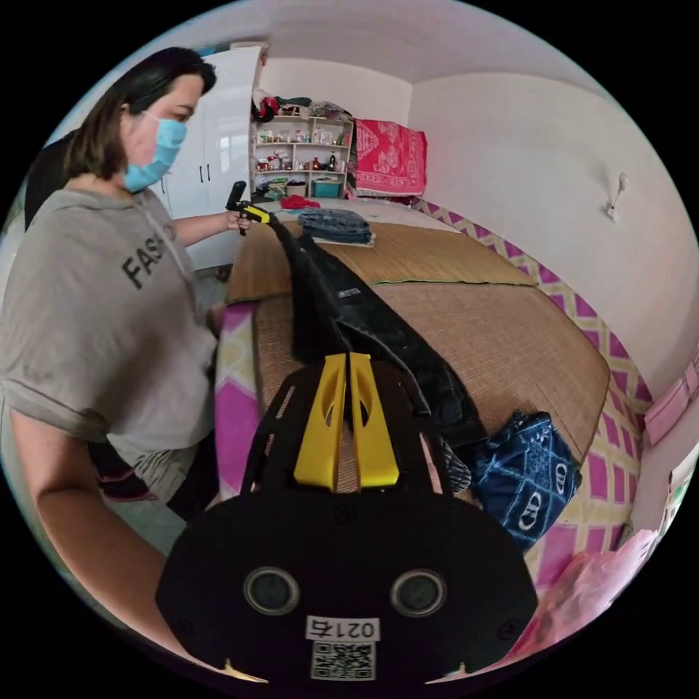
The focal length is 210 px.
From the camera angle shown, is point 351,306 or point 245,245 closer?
point 351,306

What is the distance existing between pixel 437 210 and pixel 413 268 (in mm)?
2140

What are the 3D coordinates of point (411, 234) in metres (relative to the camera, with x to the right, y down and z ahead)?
(0.490, -1.007, 1.516)

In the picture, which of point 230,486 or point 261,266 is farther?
point 261,266

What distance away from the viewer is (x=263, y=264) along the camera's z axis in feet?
2.90

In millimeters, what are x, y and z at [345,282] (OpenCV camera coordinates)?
(-29, -302, 814)

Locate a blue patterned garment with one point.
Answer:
(525, 480)

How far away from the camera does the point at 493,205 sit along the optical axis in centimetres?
155.7

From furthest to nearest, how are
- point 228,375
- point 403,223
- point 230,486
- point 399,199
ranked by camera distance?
point 399,199
point 403,223
point 228,375
point 230,486

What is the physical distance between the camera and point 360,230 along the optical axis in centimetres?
103.2

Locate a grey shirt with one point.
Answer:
(109, 313)

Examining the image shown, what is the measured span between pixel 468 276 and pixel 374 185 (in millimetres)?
2273

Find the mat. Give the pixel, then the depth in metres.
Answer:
(510,342), 0.774 metres

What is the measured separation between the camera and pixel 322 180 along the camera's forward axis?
2.52m

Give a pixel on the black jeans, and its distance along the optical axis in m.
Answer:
(364, 313), 0.700 m

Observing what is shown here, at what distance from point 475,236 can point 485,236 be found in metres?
0.13

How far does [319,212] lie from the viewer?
1065 millimetres

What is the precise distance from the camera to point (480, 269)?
1.24m

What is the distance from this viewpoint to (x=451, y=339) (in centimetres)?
72.6

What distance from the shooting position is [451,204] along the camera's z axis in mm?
2066

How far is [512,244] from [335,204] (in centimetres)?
210.8
